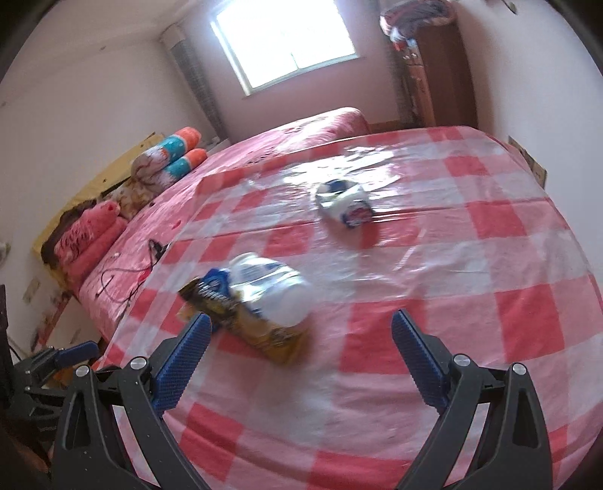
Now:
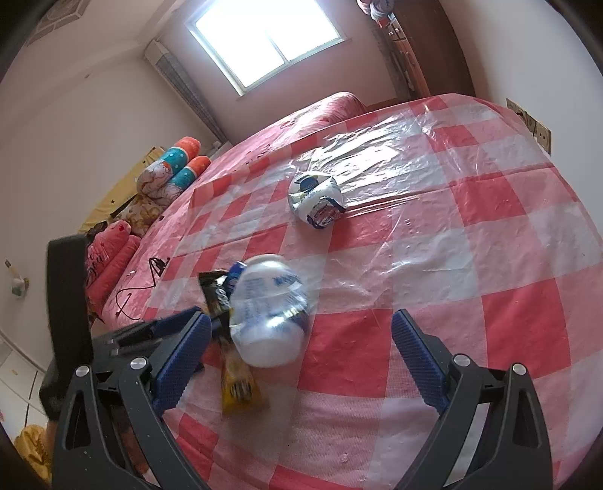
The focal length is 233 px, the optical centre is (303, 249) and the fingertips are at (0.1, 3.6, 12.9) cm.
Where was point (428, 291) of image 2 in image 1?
[454, 286]
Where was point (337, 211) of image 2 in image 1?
[369, 214]
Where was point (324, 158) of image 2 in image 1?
[347, 167]
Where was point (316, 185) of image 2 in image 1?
[346, 189]
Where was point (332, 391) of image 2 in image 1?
[374, 370]
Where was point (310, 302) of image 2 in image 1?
[346, 292]
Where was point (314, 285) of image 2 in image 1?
[349, 277]
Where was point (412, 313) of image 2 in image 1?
[442, 304]
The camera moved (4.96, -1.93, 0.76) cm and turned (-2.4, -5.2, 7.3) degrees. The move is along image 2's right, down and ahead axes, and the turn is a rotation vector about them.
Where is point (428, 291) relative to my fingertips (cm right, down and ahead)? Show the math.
Match in image 1: (454, 286)
Lens distortion: too large to triangulate
Estimated depth ≈ 12.7 cm
Right of the camera ≈ 7.7 cm
Down from the camera ≈ 2.6 cm
Offset = (right, down, depth) - fingertips = (7.7, 2.6, 12.7) - (0.1, 3.6, 12.9) = (7.6, -1.0, -0.2) cm
Would closing now pinch that exact spot? no
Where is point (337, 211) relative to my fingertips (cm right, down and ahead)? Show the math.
Match in image 1: (369, 214)
Lens distortion: small
With the camera's turn undone = (369, 214) rotated by (2.4, 5.2, -7.3) degrees = (387, 193)
Shift in x = 387 - 337 = 50 px
Pixels from centre = 387 - 303 = 84 px
Depth = (focal length × move right - pixels from centre × move ahead) / shift = (233 × 4.96 - 84 × 0.76) / 50 = (1155.68 - 63.84) / 50 = 1091.84 / 50 = 21.8 cm
Right of the camera = (x - centre x) × depth / focal length = (337 - 303) × 21.8 / 233 = 3.2 cm
Down from the camera = (y - centre y) × depth / focal length = (211 - 249) × 21.8 / 233 = -3.6 cm
Offset = (right, down, depth) - fingertips = (3.2, -3.6, 21.8) - (0.1, 3.6, 12.9) = (3.1, -7.2, 8.9) cm
Would closing now pinch that exact spot? no
